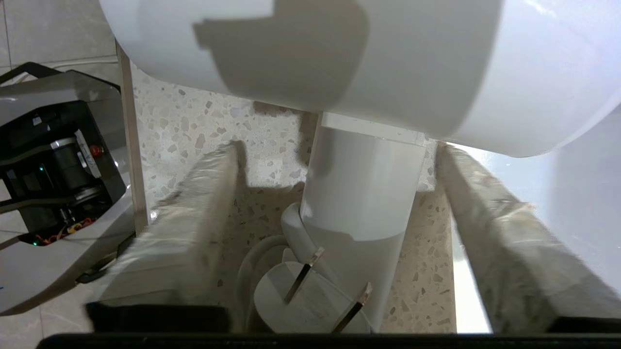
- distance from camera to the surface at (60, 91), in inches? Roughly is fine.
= 30
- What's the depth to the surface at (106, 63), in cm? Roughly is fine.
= 100
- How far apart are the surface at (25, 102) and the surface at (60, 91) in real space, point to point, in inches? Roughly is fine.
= 4
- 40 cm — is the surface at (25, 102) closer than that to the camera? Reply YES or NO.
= NO
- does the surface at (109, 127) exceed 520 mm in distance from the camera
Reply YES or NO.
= YES
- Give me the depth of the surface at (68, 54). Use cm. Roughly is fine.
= 101
